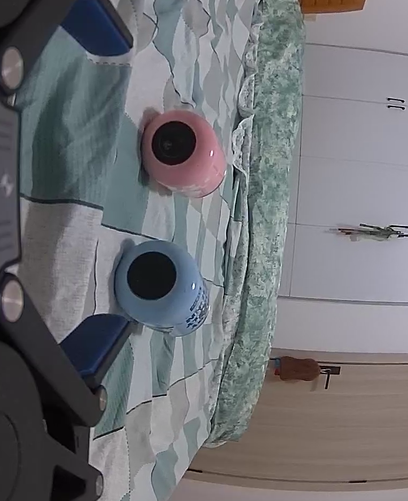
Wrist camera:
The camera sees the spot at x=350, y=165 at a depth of 2.3 m.
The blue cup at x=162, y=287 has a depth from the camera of 0.4 m.
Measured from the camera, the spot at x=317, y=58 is 2.4 m away.
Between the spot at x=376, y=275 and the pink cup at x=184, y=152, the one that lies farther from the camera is the spot at x=376, y=275.
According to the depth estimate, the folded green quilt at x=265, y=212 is 1.2 m from the camera.
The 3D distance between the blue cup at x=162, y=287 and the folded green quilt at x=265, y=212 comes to 0.9 m.
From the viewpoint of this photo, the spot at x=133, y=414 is 0.4 m away.
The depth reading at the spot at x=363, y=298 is 2.2 m.
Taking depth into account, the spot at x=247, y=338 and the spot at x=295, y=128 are 0.8 m apart.
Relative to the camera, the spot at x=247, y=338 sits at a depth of 1.1 m.
